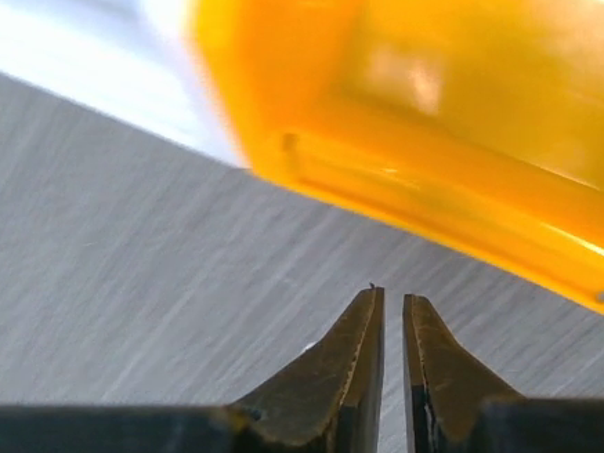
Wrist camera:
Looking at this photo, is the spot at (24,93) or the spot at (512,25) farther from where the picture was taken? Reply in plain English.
Farther: the spot at (24,93)
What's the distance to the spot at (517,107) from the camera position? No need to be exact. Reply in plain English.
I'd say 172 millimeters.
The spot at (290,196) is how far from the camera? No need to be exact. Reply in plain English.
Depth: 211 millimeters.
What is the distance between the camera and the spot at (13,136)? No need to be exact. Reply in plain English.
The spot at (13,136) sits about 247 millimeters away.
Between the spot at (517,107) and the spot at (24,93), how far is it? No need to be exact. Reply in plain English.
I'd say 179 millimeters.
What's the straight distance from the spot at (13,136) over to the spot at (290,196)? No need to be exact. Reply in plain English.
Around 114 millimeters, point to point.
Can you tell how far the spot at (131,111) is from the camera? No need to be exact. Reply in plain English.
175 millimeters.
